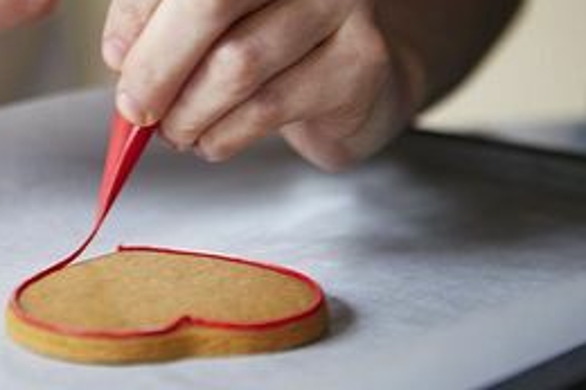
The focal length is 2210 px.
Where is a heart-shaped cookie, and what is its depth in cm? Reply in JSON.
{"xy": [165, 307], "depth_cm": 59.0}
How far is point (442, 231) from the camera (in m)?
0.692
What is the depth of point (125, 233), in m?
0.681
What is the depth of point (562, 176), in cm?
73.9
